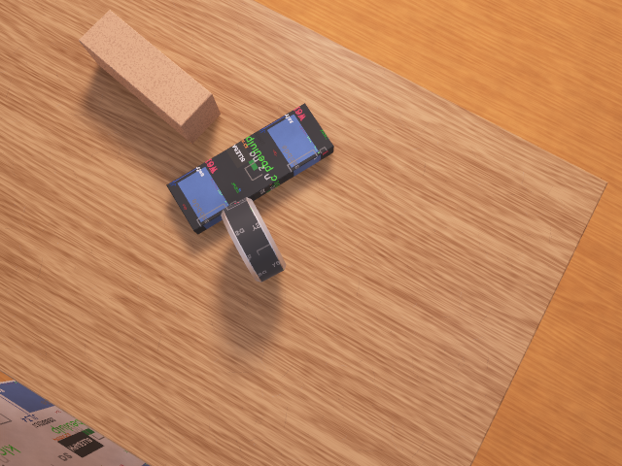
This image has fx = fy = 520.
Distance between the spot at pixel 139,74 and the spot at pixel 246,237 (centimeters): 23
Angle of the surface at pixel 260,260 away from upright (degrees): 48
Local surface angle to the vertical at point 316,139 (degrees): 90
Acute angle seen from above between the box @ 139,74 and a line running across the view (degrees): 41
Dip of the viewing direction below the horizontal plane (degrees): 79
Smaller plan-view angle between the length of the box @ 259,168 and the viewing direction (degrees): 60
